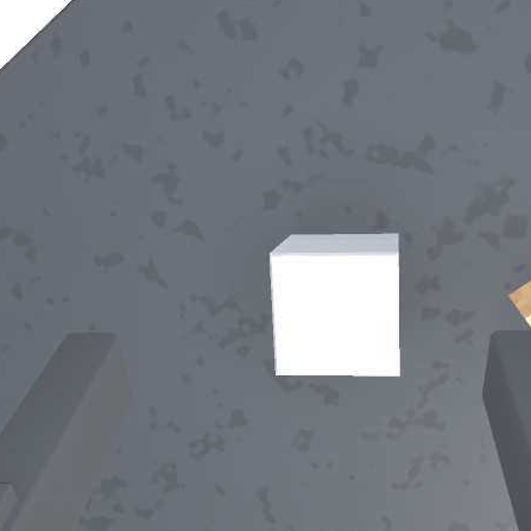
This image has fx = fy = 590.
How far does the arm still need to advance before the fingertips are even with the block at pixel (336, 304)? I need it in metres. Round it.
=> about 0.04 m
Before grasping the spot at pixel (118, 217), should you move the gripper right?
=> no
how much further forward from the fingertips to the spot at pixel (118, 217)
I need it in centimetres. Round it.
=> about 8 cm
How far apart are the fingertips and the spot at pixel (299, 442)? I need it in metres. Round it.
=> about 0.09 m
